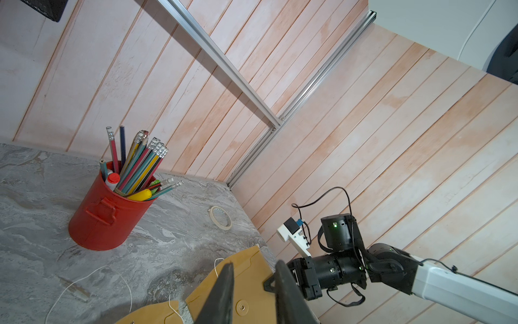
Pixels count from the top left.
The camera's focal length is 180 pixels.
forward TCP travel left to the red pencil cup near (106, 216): 15.3 centimetres
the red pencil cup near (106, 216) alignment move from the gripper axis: Left 22.6 centimetres, down 10.2 centimetres
